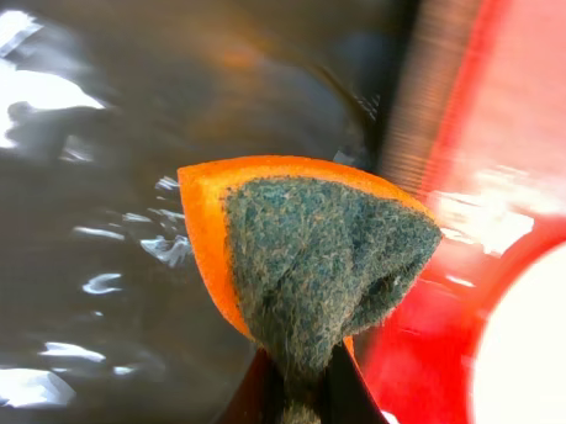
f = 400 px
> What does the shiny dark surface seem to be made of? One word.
Plastic
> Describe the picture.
A dark gripper pinches a folded orange and grey-green sponge or cloth above a shiny dark surface, with a bright red area and part of a white round shape on the right.
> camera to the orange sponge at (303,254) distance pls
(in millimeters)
84 mm.
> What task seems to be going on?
Holding a sponge or cloth, perhaps to wipe
